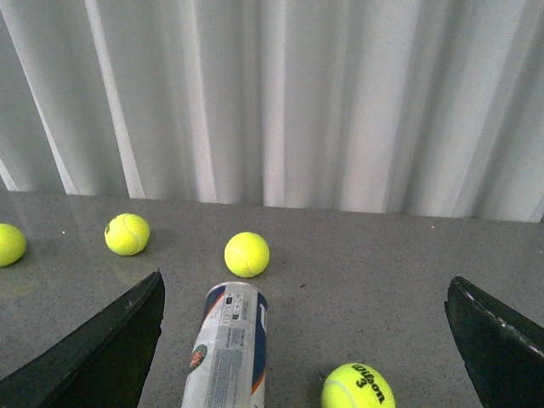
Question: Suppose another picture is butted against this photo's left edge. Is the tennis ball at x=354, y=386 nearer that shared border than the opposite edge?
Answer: No

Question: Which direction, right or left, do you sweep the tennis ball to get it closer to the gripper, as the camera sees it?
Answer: Left

